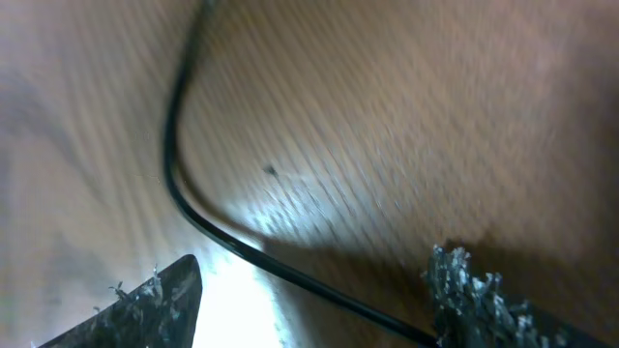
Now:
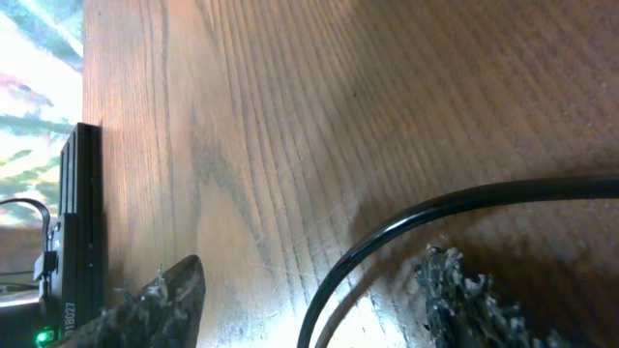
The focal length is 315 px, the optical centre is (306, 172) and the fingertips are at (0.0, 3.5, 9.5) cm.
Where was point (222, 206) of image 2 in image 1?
[42, 151]
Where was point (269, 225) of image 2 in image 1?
[97, 158]
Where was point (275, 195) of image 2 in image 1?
[103, 130]
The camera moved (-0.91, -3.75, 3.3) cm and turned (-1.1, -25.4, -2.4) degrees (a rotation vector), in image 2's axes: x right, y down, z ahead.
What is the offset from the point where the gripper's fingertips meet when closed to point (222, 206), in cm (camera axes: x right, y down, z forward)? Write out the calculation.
Match in image 1: (42, 151)
Lens distortion: small
Without the rotation = (42, 151) rotated by (1.1, 25.4, 2.4) degrees = (225, 144)
Parallax in y = 144 - 206 = -62 px
Pixels from centre = 144 - 172 = -28 px
Depth = (focal length * move down - pixels from centre * move ahead) / parallax = (315 * (-3.75) - (-28) * 3.3) / (-62) = (-1181.25 - (-92.4)) / (-62) = -1088.85 / (-62) = 17.6 cm
Right of the camera = (x - centre x) * depth / focal length = (222 - 306) * 17.6 / 315 = -4.7 cm
Down from the camera = (y - centre y) * depth / focal length = (206 - 172) * 17.6 / 315 = 1.9 cm
Offset = (right, down, depth) - fingertips = (-4.7, 1.9, 17.6) - (0.0, 3.5, 9.5) = (-4.7, -1.6, 8.1) cm
If I closed now, would that point be between the fingertips? no
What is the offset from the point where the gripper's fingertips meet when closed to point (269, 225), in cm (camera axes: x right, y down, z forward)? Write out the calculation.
Match in image 1: (97, 158)
Lens distortion: small
Without the rotation = (97, 158) rotated by (1.1, 25.4, 2.4) degrees = (261, 150)
Parallax in y = 150 - 225 = -75 px
Pixels from centre = 150 - 172 = -22 px
Depth = (focal length * move down - pixels from centre * move ahead) / parallax = (315 * (-3.75) - (-22) * 3.3) / (-75) = (-1181.25 - (-72.6)) / (-75) = -1108.65 / (-75) = 14.8 cm
Right of the camera = (x - centre x) * depth / focal length = (269 - 306) * 14.8 / 315 = -1.7 cm
Down from the camera = (y - centre y) * depth / focal length = (225 - 172) * 14.8 / 315 = 2.5 cm
Offset = (right, down, depth) - fingertips = (-1.7, 2.5, 14.8) - (0.0, 3.5, 9.5) = (-1.7, -1.0, 5.3) cm
If I closed now, would that point be between the fingertips? no
